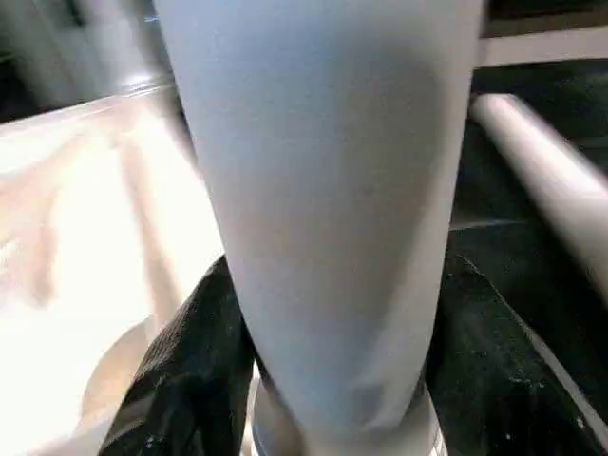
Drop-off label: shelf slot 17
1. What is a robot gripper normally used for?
It is normally used for grasping and holding objects.
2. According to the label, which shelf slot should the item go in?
It should go in shelf slot 17.
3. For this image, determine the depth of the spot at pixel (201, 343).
Roughly 65 millimeters.
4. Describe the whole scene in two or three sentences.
A smooth, pale grey-white object that narrows toward the bottom fills the middle of the view, with dark gripper fingers on either side of it. To the left is a bright, blurry whitish area with some tan patches. To the right is a dark background crossed by a blurry pale bar.
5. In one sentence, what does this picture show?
It shows a close-up of a pale, tapering object between two dark gripper fingers, against a blurry background.
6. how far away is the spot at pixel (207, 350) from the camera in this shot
Its depth is about 64 millimeters.
